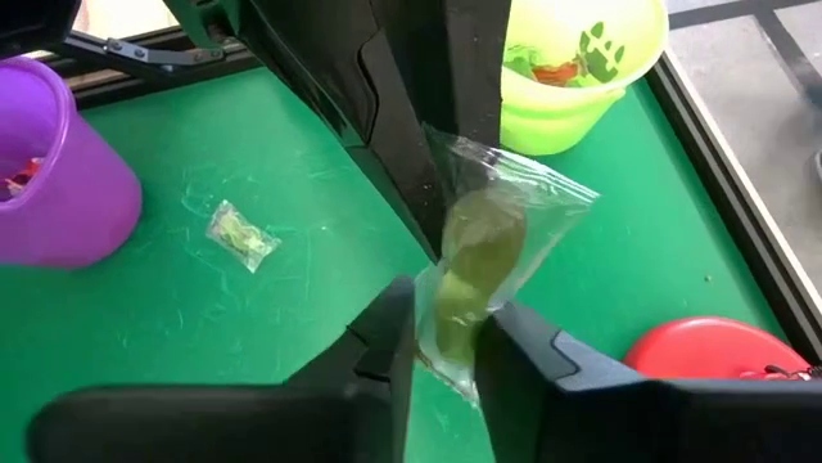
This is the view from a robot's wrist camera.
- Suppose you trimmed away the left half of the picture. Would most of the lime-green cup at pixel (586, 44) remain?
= yes
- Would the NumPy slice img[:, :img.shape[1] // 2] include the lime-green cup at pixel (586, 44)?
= no
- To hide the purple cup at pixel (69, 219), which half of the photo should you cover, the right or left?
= left
